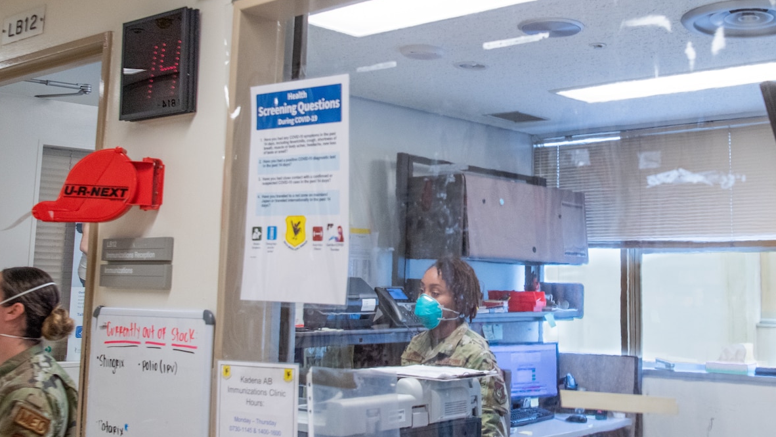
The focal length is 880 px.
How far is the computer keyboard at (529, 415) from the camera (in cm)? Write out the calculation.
Opposite edges: (510, 418), (554, 413)
Actual size ~ 12.1 cm
Size in the image = sqrt((554 - 510)**2 + (418 - 413)**2) = 44 px
Distance = focal length * actual size / size in the image = 880 * 12.1 / 44 = 242.0 cm
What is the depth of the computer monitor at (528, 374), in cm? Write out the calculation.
Opposite edges: (490, 350), (557, 350)
Actual size ~ 18.3 cm
Size in the image = 557 - 490 = 67 px
Distance = focal length * actual size / size in the image = 880 * 18.3 / 67 = 240.4 cm
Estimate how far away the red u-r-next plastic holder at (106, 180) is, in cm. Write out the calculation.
Opposite edges: (35, 205), (161, 205)
Actual size ~ 32.6 cm
Size in the image = 161 - 35 = 126 px
Distance = focal length * actual size / size in the image = 880 * 32.6 / 126 = 227.7 cm
